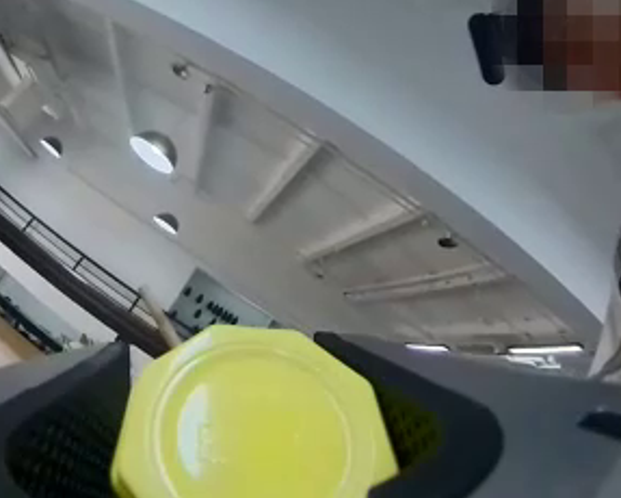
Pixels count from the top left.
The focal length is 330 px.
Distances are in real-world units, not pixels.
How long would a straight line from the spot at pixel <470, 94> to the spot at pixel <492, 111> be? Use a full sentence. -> Measured in 3D, the distance from the spot at pixel <470, 94> to the spot at pixel <492, 111> is 0.6 ft.
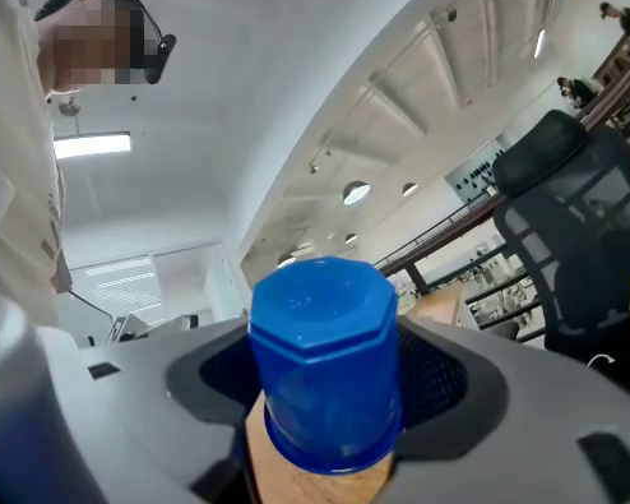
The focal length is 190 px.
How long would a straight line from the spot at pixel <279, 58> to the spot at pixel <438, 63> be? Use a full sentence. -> Measured in 3D, the distance from the spot at pixel <279, 58> to the spot at pixel <438, 63> is 11.9 ft.
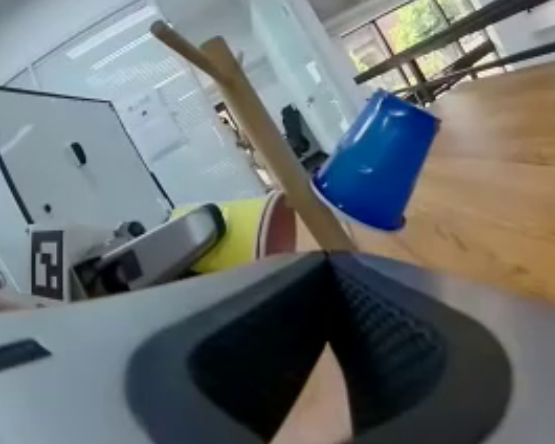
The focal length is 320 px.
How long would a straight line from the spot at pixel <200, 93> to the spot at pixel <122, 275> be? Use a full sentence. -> Measured in 3D, the distance from the spot at pixel <200, 93> to the spot at pixel <122, 275> is 7.5 ft.
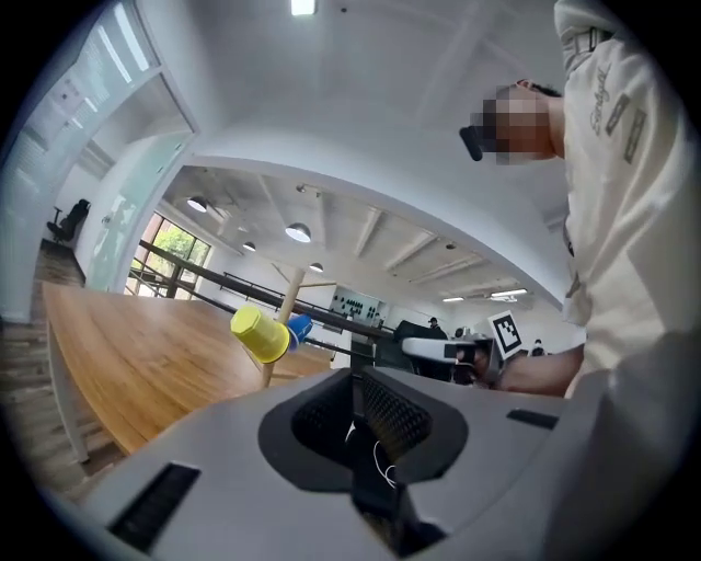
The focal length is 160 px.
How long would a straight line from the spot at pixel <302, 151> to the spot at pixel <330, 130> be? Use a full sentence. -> Measured in 3D, the distance from the spot at pixel <302, 151> to the spot at pixel <330, 130> is 1.6 ft.
